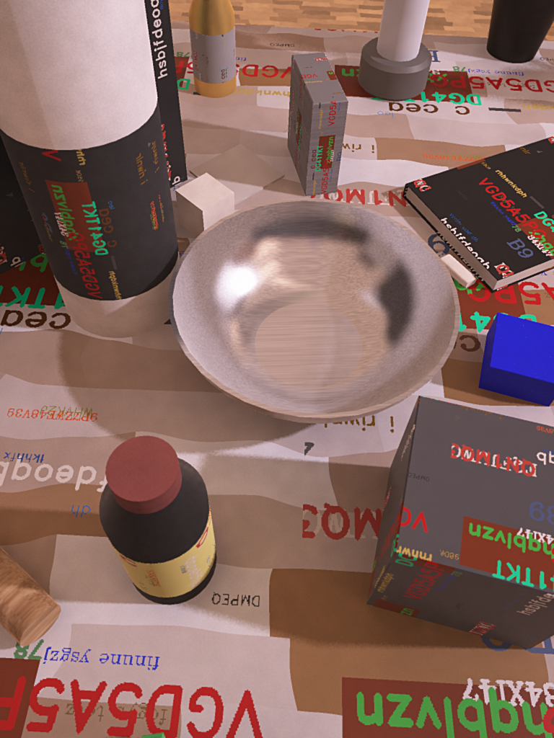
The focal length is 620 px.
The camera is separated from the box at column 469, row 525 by twenty-eight centimetres.
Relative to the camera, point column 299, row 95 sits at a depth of fifty centimetres.
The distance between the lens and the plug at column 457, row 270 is forty-eight centimetres.
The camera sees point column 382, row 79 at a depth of sixty-one centimetres.
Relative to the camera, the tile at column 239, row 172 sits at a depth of fifty-five centimetres.
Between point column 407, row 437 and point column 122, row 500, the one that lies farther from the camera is point column 407, row 437.
